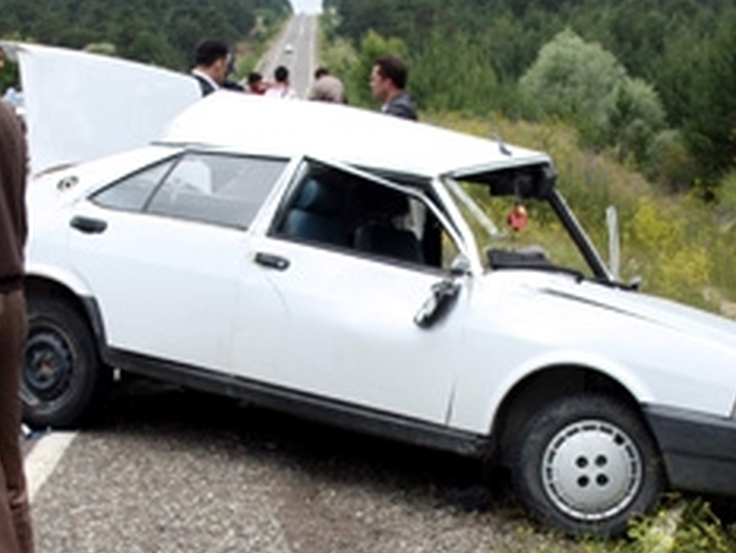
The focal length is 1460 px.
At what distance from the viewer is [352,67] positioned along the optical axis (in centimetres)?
7687

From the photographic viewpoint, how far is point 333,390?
22.9 feet

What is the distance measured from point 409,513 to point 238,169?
2059 mm

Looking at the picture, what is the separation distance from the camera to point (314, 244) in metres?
7.23

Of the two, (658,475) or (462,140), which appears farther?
(462,140)

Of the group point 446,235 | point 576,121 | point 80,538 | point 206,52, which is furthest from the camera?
point 576,121

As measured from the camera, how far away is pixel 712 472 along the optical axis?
6176 millimetres

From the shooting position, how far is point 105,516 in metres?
6.26

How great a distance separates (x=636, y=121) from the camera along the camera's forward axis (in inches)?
1937

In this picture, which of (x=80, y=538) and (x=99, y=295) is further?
(x=99, y=295)

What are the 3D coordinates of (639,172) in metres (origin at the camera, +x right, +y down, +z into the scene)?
(8.13, -3.11, 43.77)

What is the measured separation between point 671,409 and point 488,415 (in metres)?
0.85

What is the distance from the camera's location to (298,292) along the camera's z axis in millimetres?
7091

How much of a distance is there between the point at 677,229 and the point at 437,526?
15.1 metres

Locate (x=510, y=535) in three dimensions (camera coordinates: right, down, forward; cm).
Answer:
(63, 115, 643)

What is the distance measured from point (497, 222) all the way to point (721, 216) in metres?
27.2

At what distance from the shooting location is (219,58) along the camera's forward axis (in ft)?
38.2

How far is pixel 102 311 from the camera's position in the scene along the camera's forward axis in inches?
295

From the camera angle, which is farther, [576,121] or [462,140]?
[576,121]

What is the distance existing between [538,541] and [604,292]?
54.4 inches

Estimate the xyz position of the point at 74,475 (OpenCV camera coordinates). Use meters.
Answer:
(-1.38, 0.94, 6.89)

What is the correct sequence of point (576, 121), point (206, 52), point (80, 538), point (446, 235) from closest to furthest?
1. point (80, 538)
2. point (446, 235)
3. point (206, 52)
4. point (576, 121)

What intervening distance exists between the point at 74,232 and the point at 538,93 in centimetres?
5678
